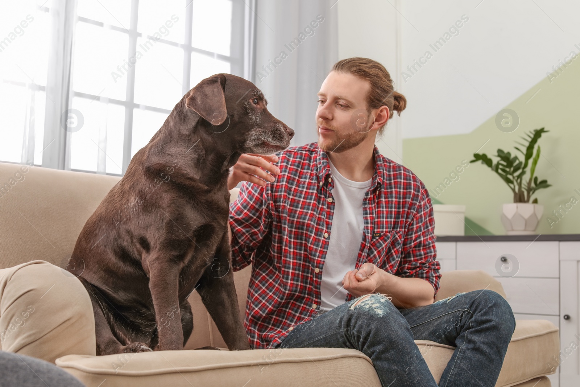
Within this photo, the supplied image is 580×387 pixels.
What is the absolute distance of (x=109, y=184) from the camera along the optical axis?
1604 millimetres

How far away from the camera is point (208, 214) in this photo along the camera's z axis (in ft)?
3.77

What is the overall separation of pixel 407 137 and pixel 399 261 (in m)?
2.23

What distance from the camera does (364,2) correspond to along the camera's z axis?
3619mm

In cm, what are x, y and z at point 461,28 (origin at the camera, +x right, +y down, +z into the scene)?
(120, -116, 349)

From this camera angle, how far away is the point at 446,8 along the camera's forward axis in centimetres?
357

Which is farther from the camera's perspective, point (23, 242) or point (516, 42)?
point (516, 42)

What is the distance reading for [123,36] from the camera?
95.1 inches

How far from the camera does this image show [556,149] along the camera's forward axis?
3.08m

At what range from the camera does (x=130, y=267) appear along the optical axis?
1175mm

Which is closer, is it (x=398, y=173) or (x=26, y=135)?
(x=398, y=173)

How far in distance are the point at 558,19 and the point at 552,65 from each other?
29 cm

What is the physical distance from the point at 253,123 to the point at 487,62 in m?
2.67

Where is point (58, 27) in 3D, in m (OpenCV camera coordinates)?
(-1.01, -0.73, 2.18)

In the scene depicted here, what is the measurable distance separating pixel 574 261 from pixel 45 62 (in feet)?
8.70

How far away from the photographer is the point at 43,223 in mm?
1420

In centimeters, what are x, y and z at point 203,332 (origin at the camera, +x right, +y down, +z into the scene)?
(-29, 47, 168)

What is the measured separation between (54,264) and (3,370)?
1116mm

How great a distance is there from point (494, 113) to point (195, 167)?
2.75m

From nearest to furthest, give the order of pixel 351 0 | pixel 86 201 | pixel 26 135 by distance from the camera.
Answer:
pixel 86 201, pixel 26 135, pixel 351 0

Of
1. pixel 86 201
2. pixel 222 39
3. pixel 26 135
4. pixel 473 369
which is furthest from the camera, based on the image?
pixel 222 39

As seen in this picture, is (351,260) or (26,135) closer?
(351,260)

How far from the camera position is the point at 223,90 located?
1222 mm
